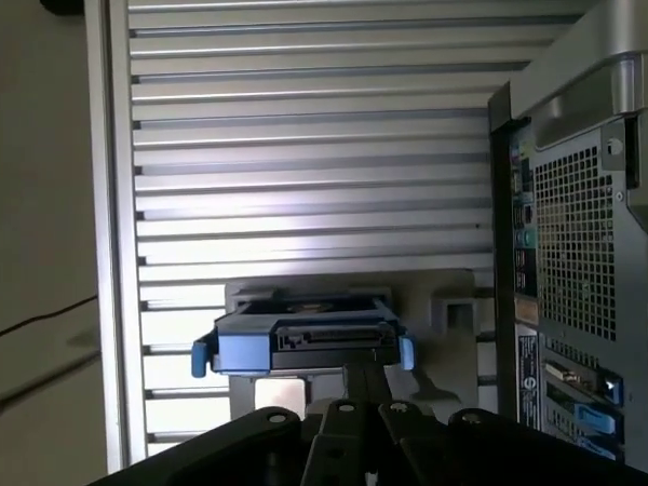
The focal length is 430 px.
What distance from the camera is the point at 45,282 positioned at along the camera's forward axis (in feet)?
3.82

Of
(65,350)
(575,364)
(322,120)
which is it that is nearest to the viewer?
(575,364)

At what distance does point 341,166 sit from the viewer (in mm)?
375

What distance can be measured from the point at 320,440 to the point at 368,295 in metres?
0.26

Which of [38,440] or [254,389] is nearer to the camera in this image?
[254,389]

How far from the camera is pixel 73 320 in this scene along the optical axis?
3.799 ft

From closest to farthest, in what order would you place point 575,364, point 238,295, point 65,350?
point 575,364 < point 238,295 < point 65,350

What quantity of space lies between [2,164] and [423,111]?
1257 mm

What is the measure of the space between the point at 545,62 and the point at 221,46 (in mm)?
262

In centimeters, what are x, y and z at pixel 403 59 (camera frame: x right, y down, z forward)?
(6.9, -16.0, 37.3)

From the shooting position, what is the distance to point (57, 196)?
3.830ft

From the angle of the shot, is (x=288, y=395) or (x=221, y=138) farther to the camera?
(x=221, y=138)

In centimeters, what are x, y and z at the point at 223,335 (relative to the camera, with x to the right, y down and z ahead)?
(-5.2, 4.7, 21.9)

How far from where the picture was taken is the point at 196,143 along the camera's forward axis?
1.242 feet

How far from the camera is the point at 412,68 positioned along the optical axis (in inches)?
14.73

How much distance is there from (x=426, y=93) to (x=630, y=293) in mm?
233

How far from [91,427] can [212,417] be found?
100.4cm

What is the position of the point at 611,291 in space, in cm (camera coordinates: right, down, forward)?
(16.0, 2.7, 23.1)

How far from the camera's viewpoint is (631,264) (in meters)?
0.21

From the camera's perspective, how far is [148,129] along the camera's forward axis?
1.248 feet

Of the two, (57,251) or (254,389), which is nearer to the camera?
(254,389)

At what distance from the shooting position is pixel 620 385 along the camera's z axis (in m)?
0.22

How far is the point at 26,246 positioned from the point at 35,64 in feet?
1.63
